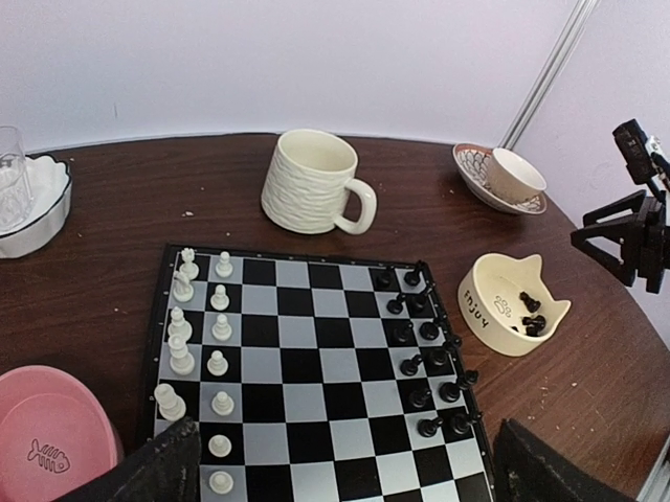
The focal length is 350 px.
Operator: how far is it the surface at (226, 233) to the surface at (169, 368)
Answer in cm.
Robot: That's roughly 17.0 cm.
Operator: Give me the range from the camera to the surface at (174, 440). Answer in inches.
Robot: Maybe 3.1 in.
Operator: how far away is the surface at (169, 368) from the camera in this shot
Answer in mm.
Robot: It's 235 mm away.
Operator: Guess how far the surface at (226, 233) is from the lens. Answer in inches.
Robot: That's 14.3 in.
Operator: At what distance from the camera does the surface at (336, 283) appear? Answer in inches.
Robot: Maybe 13.4 in.
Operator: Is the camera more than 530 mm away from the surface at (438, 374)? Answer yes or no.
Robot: no
